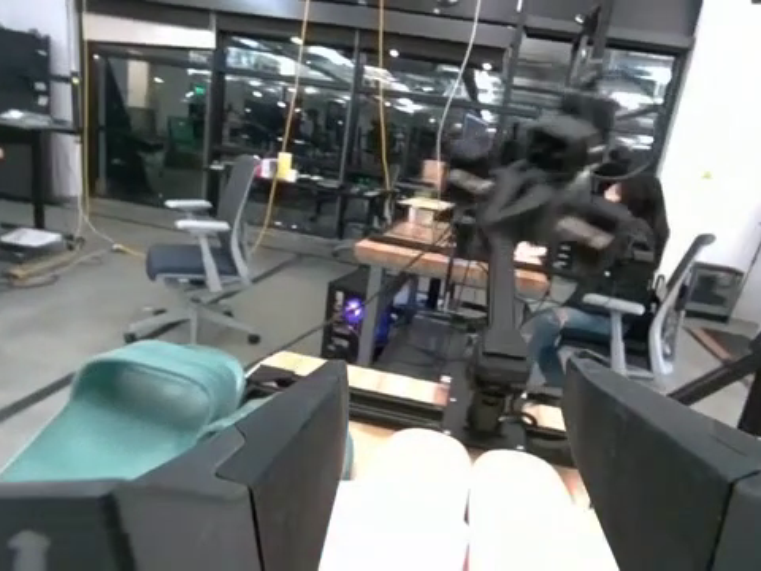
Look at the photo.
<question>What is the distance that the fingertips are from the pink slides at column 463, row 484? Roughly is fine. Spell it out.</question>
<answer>Three hundred nine millimetres.</answer>
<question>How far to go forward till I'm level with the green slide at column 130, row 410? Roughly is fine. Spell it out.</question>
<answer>Two hundred twenty-six millimetres.</answer>
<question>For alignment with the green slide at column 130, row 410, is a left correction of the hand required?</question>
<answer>Yes.</answer>
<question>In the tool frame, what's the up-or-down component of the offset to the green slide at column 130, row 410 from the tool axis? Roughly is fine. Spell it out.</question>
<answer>One hundred fifty-five millimetres down.</answer>
